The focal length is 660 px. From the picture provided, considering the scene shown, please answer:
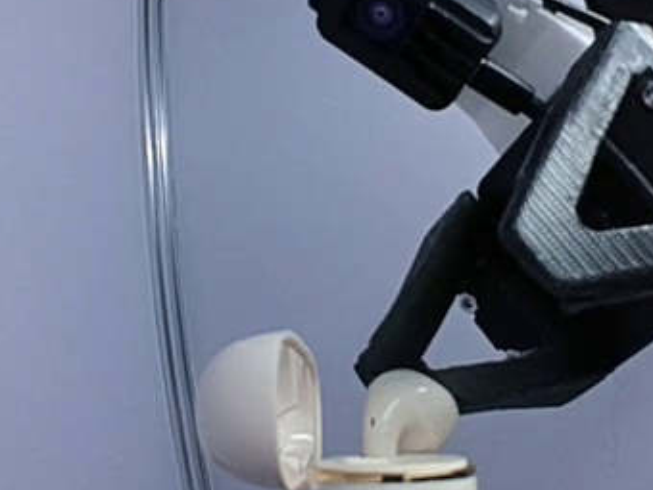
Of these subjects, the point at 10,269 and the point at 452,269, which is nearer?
the point at 452,269

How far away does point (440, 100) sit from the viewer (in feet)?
0.618

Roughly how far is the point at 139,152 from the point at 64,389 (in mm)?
347

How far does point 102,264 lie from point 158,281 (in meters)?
0.105

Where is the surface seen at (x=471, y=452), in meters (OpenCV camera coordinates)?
(0.171, 0.252, 0.750)

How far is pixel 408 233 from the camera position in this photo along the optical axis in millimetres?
773

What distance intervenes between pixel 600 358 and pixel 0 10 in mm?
739

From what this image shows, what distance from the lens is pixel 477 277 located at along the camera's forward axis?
0.599ft

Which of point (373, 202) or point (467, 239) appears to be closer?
point (467, 239)

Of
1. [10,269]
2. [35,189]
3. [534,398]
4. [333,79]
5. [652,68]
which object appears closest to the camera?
[652,68]

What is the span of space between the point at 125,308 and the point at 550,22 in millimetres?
763

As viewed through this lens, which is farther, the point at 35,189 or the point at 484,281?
the point at 35,189

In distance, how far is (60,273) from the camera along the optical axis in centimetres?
74.4

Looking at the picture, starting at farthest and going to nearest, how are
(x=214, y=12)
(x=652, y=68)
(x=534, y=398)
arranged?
(x=214, y=12)
(x=534, y=398)
(x=652, y=68)

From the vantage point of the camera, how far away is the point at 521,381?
162 millimetres

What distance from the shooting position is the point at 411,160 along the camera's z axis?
0.768 meters

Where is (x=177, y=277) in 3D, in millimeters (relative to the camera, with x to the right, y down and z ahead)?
(-211, 47, 915)

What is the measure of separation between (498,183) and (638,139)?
5.3cm

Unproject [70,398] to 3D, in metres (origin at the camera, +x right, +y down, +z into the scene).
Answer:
(-0.309, 0.185, 0.735)

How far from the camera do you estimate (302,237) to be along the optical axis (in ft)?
2.729

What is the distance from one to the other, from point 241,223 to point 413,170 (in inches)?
9.76

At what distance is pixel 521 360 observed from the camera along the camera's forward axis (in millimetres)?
169

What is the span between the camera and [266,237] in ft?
2.804
